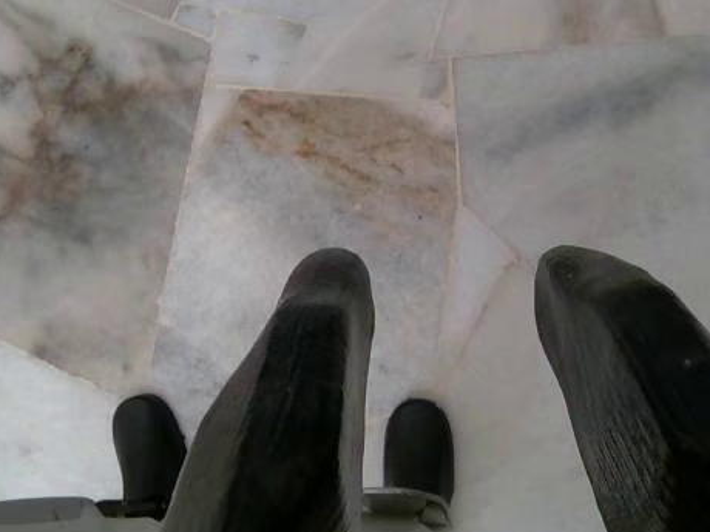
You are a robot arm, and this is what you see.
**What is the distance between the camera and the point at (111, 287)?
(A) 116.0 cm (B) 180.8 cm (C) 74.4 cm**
C

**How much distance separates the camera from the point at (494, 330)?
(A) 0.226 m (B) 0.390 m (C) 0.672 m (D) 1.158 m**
C

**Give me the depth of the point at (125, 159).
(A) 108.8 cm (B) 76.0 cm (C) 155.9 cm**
B

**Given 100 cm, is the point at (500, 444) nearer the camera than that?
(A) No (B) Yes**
B

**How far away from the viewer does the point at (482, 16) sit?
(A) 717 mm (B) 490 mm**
A

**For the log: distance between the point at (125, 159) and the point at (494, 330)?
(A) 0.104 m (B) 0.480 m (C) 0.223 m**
B

